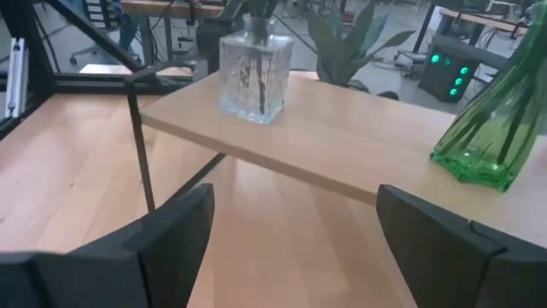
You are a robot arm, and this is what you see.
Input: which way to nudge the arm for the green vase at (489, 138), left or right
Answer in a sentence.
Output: The lateral correction needed for the green vase at (489, 138) is to the right.
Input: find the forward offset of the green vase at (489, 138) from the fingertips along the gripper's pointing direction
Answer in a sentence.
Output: Only counting the approach direction, the green vase at (489, 138) is forward of the fingertip plane by 10.7 cm.
